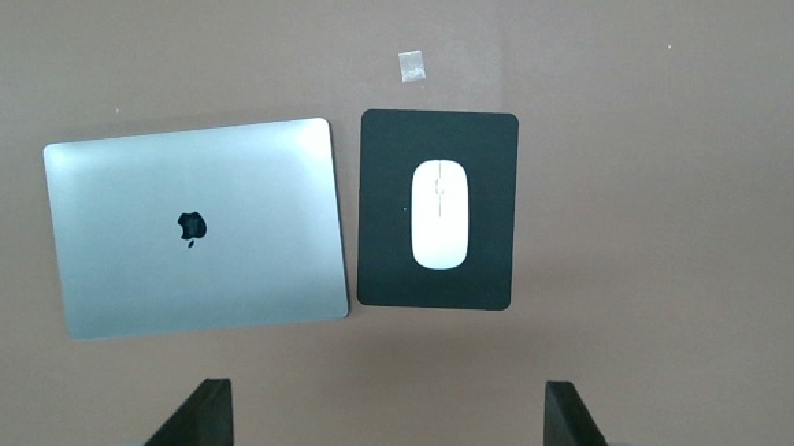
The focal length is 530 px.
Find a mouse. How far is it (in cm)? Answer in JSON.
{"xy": [438, 200], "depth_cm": 55.5}
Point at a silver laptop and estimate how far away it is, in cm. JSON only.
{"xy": [192, 229], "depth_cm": 55.5}
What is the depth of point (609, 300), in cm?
56.0
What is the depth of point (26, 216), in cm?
56.7
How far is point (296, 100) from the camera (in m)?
0.552
